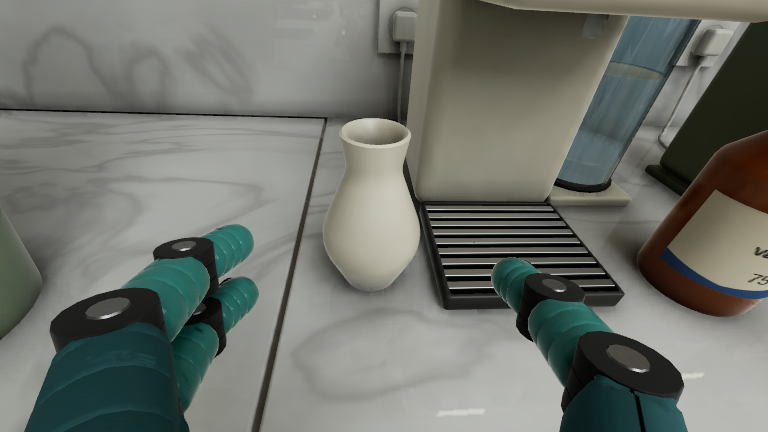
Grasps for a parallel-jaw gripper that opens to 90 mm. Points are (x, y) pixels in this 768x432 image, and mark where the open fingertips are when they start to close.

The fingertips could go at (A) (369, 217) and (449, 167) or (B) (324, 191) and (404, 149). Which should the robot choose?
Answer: B

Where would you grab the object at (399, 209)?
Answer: [[323, 177], [423, 181]]

